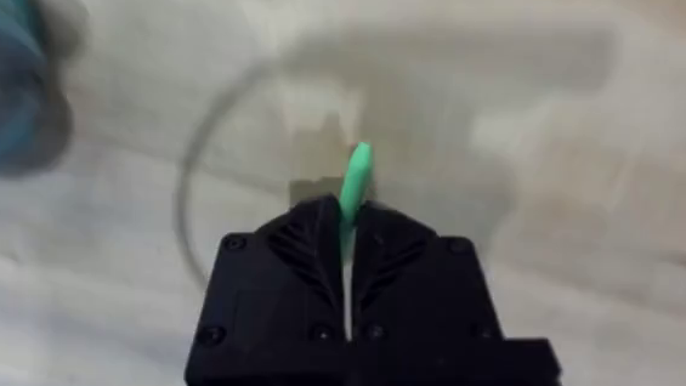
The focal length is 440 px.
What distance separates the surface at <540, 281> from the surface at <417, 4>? approx. 6.6 inches
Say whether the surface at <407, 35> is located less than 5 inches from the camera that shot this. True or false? false
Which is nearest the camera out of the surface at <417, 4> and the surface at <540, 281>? the surface at <417, 4>
